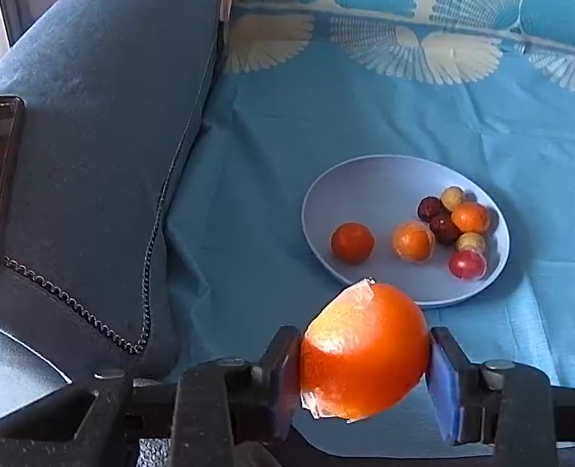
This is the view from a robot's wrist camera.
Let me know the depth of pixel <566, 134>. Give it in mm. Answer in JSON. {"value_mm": 645}
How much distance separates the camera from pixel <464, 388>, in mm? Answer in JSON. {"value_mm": 101}
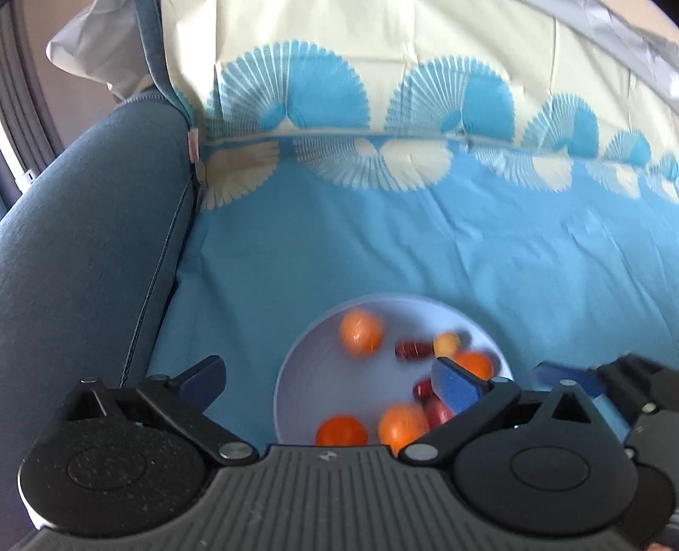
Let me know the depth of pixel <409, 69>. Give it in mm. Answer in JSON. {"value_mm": 415}
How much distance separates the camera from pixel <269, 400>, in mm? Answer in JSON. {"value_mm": 244}
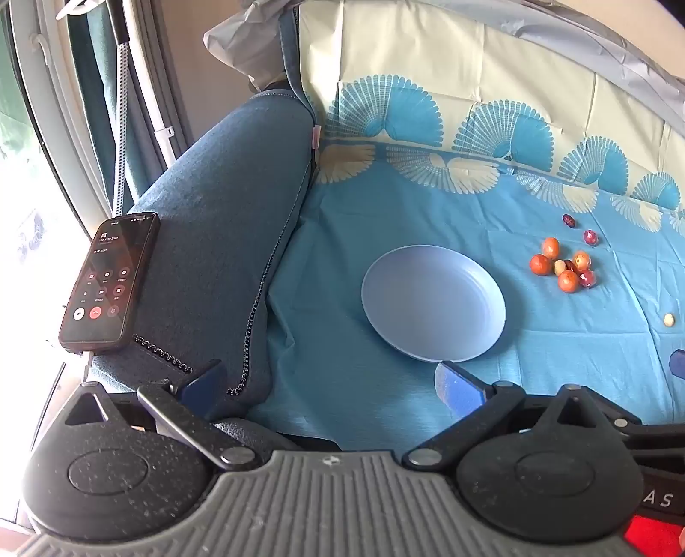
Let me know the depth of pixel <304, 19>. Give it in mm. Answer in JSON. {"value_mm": 506}
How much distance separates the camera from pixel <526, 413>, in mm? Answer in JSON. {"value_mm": 82}
